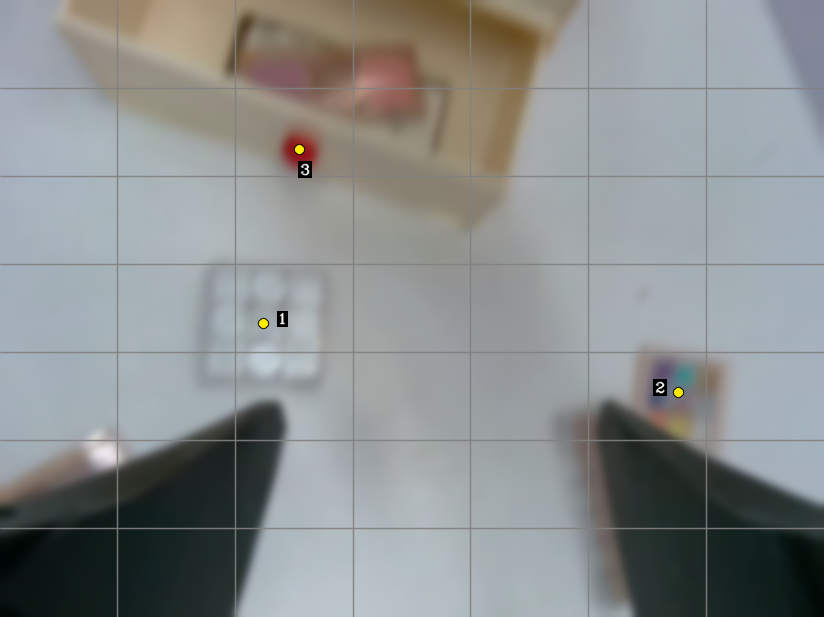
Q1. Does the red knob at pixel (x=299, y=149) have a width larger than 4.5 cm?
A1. No.

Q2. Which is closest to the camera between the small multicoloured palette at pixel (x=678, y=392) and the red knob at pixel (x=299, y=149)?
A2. The red knob.

